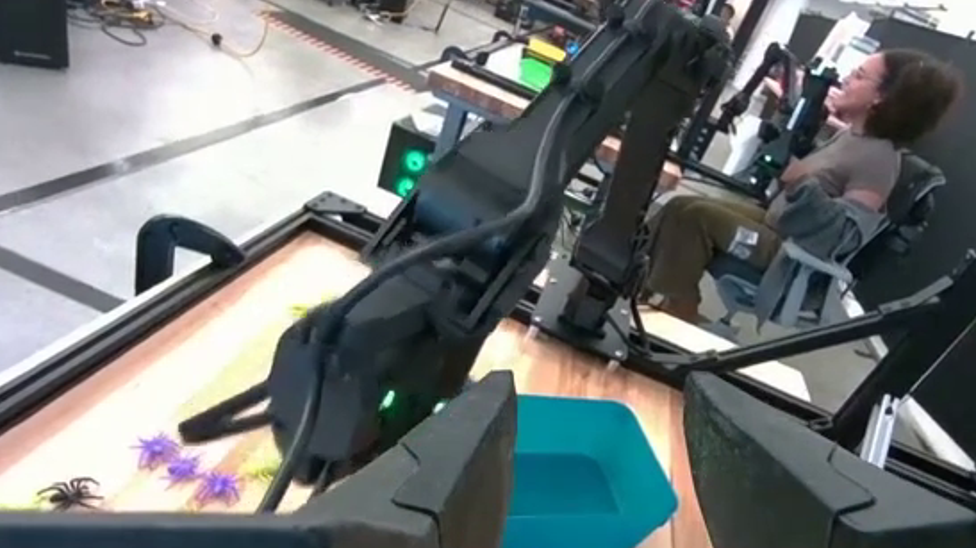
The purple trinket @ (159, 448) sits 44.2 cm from the gripper's fingertips.
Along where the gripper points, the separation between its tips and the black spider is 21.1 cm.
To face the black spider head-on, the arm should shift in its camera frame down.
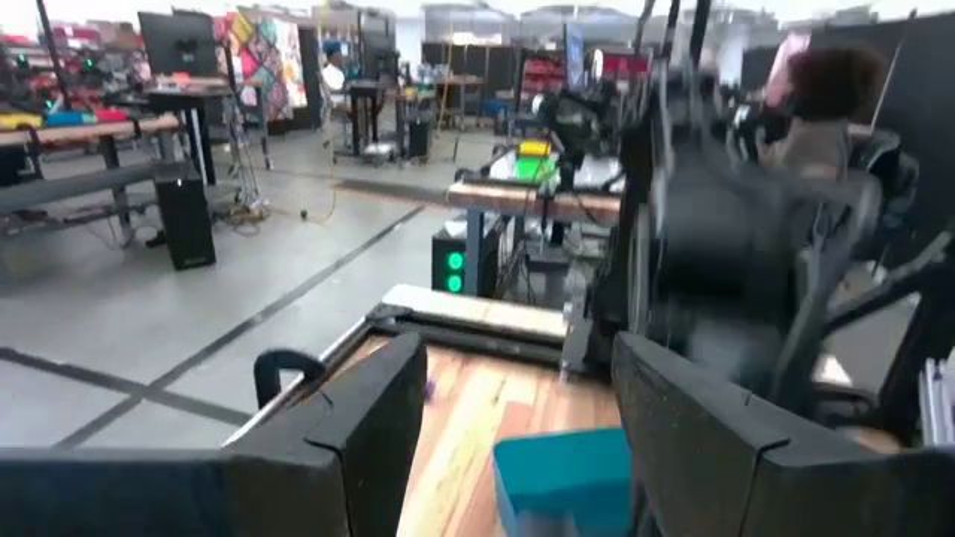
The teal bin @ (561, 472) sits 44.0 cm from the gripper's fingertips.
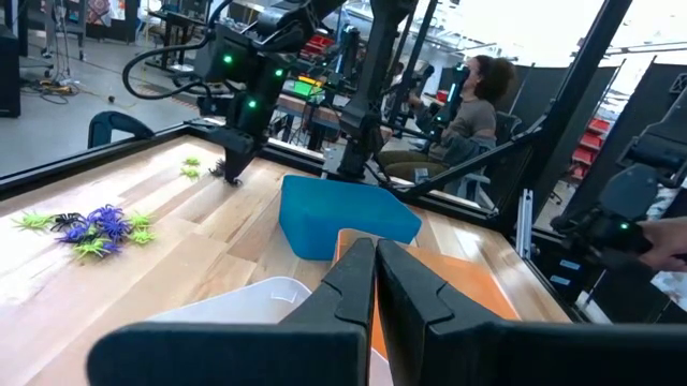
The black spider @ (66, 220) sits 40.7 cm from the gripper's fingertips.
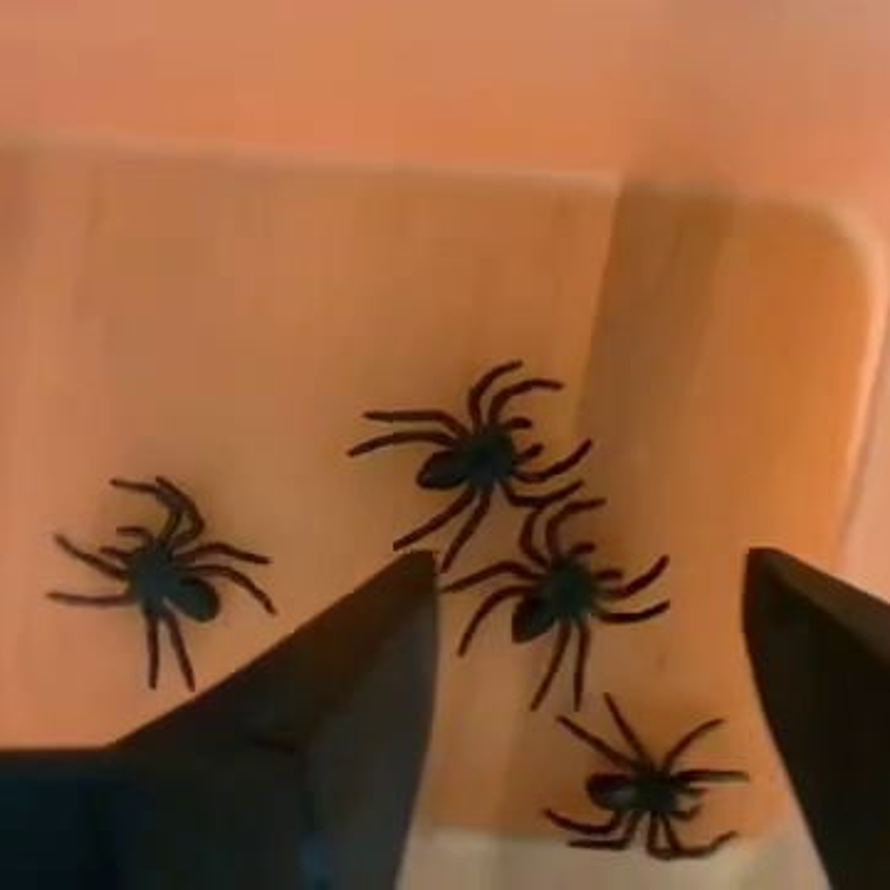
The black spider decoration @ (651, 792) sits 5.1 cm from the gripper's fingertips.
